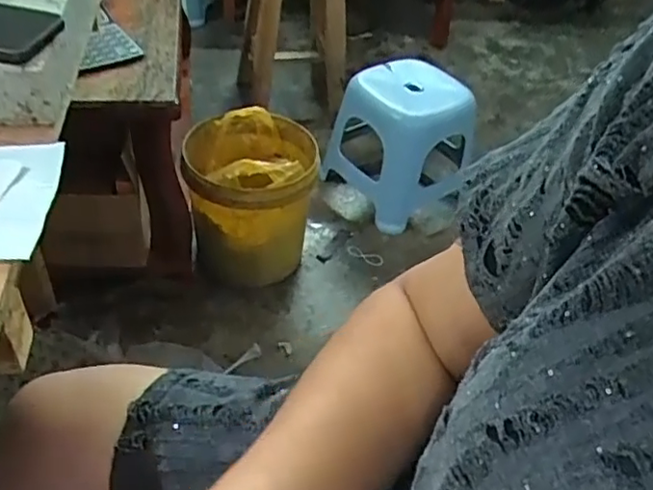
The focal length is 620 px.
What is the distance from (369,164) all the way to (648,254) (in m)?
1.49

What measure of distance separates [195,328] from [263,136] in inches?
16.81

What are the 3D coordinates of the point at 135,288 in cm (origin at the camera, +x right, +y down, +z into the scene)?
(-38.7, 8.8, 126.1)

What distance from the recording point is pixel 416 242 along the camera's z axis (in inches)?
61.81

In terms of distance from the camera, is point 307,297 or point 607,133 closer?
point 607,133

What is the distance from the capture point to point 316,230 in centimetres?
148.3

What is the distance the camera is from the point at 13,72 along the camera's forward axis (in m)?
0.49

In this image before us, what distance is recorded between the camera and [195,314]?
125.2cm

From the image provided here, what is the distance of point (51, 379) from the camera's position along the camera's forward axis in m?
0.56

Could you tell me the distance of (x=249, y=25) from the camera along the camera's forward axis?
2192 mm

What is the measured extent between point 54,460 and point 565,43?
2.47 m

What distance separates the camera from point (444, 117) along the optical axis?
1.43 m

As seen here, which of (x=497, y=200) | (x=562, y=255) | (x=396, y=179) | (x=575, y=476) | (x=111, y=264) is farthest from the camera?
(x=396, y=179)

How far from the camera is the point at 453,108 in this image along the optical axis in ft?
4.71

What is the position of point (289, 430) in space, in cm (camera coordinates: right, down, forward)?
(-1.8, 9.0, 30.1)

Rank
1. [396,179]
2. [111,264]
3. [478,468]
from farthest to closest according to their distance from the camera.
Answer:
[396,179], [111,264], [478,468]

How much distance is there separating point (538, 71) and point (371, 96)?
1119 mm

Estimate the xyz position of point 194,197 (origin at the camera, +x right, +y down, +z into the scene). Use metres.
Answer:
(-0.245, -0.087, 1.149)

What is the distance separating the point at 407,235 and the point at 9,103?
3.801 ft

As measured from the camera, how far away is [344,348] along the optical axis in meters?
0.36

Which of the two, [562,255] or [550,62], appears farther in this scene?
[550,62]

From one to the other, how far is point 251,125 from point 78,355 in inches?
22.39

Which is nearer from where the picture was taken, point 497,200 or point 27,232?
point 497,200
